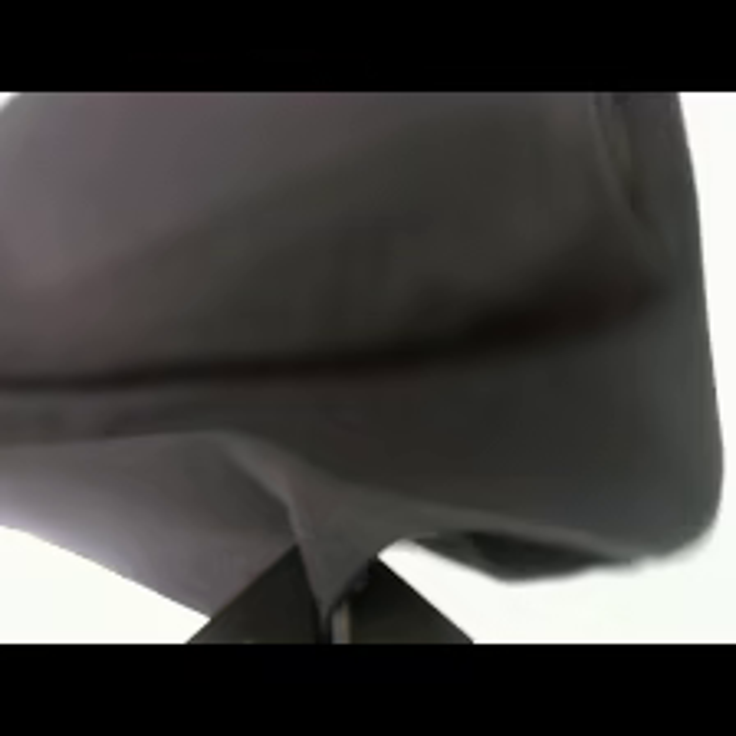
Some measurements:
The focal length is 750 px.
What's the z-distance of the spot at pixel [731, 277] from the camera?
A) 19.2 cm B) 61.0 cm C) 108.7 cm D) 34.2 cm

A

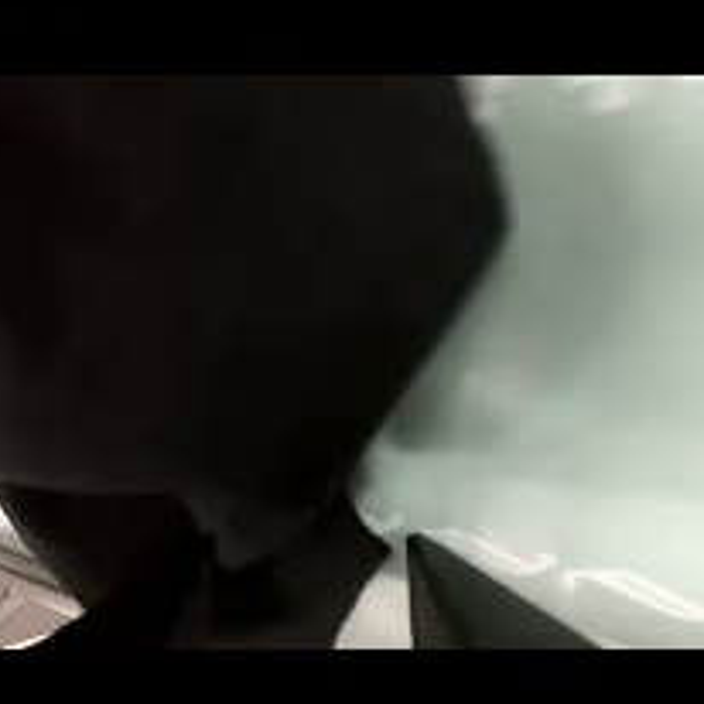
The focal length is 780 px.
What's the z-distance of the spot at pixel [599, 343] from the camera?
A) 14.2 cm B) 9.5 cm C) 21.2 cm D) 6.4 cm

A

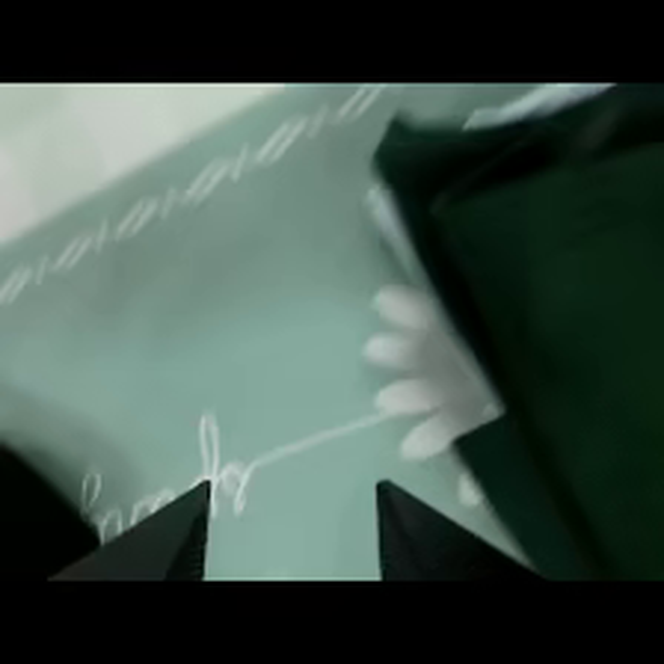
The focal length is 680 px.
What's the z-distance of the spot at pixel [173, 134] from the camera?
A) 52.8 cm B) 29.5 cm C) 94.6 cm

B

